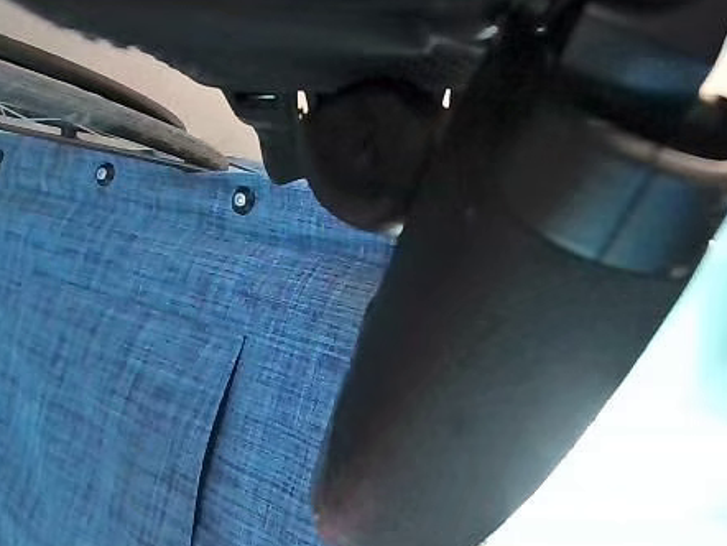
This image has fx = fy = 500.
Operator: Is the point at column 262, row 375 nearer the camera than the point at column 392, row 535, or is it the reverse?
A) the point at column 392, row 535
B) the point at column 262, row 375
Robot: A
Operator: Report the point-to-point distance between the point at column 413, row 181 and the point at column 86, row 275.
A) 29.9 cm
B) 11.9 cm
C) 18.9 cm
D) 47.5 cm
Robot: A
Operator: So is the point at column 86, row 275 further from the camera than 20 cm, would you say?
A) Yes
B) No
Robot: A
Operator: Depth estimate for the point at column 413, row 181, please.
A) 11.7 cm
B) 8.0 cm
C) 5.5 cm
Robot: B
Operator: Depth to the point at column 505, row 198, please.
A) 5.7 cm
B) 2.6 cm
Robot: A
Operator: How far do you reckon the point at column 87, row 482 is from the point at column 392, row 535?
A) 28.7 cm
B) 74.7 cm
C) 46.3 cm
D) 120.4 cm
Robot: A
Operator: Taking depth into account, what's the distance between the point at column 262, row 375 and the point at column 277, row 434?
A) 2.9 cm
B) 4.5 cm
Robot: A
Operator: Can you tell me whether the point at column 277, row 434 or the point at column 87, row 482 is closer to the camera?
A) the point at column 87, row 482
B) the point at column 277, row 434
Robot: B
